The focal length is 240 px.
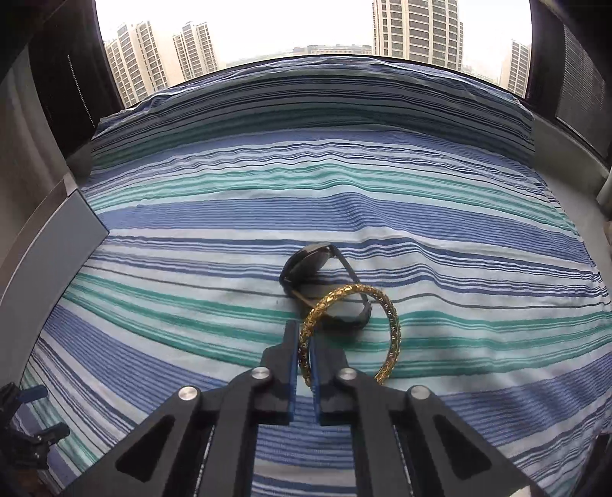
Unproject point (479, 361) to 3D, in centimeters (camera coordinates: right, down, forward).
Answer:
(12.7, 7.1, 12.3)

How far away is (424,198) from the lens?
240mm

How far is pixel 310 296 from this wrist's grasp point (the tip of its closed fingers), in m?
0.057

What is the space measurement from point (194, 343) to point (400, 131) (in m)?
0.432

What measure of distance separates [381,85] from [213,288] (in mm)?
414

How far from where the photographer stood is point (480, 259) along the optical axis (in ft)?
0.604

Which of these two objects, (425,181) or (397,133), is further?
(397,133)

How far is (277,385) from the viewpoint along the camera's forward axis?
0.072 metres

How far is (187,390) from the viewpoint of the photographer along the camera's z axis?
62 millimetres

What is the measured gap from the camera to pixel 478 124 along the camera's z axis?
0.970 feet

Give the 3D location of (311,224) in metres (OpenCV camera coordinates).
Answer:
(0.009, -0.038, 0.230)

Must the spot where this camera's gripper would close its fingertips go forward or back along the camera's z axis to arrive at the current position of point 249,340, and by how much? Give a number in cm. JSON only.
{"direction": "forward", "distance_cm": 3.9}

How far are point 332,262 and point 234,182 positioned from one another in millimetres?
183

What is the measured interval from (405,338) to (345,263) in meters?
0.071

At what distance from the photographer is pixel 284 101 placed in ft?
1.186

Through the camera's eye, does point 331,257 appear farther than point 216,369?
Yes

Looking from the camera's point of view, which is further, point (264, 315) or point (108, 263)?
point (108, 263)

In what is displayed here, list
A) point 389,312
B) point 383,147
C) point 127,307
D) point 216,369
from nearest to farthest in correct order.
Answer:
point 389,312
point 216,369
point 127,307
point 383,147

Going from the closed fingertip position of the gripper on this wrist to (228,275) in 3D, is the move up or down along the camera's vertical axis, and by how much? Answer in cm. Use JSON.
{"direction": "up", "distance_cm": 2.6}

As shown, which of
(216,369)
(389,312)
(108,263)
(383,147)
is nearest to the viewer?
(389,312)

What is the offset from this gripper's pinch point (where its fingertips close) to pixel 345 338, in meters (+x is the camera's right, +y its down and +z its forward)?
(0.029, 0.017, 0.033)

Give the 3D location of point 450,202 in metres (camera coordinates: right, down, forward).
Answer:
(0.175, -0.072, 0.233)

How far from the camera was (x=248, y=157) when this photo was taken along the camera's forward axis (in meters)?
0.331

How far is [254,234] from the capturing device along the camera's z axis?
0.758 feet

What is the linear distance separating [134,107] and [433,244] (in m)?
0.744

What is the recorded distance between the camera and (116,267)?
0.231 metres

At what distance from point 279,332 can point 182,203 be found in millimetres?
228
